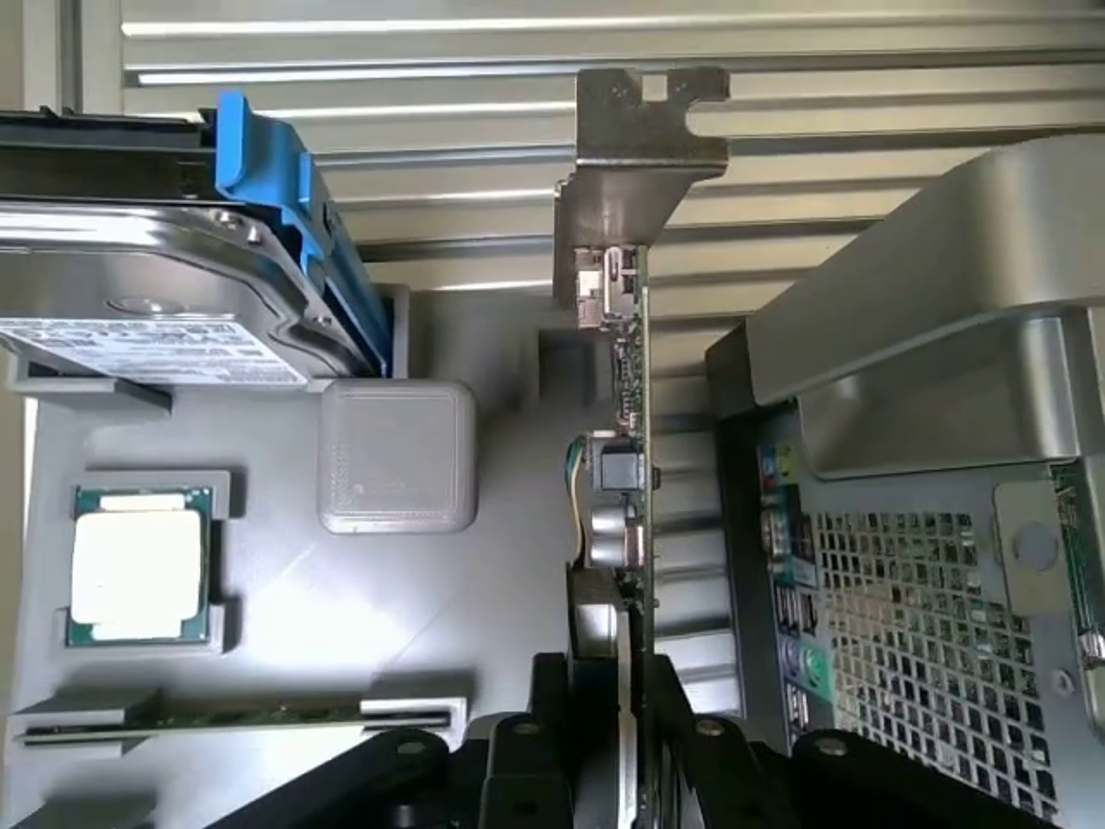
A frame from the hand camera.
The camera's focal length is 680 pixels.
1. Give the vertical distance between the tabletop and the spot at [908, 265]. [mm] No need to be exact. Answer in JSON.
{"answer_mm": 140}
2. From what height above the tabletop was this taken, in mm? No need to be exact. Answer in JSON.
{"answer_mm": 264}
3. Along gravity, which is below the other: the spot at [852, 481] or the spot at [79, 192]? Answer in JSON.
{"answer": "spot at [852, 481]"}
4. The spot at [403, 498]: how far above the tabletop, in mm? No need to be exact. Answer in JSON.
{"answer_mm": 140}
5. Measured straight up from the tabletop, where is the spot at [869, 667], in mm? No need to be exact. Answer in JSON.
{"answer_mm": 73}
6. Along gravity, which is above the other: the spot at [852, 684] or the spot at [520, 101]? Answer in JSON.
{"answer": "spot at [852, 684]"}
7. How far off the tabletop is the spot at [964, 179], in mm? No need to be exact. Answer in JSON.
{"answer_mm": 158}
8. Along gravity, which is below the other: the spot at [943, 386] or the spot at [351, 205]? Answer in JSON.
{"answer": "spot at [351, 205]"}
